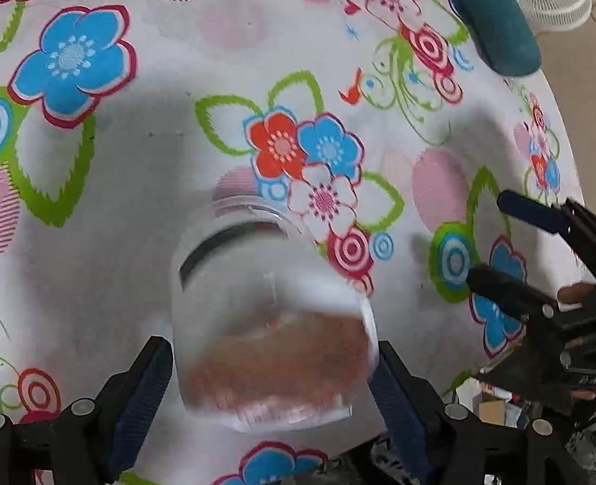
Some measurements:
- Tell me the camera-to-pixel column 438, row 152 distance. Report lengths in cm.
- approximately 21.2 cm
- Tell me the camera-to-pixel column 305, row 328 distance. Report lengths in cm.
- approximately 8.8 cm
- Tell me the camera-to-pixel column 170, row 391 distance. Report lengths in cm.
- approximately 15.1 cm
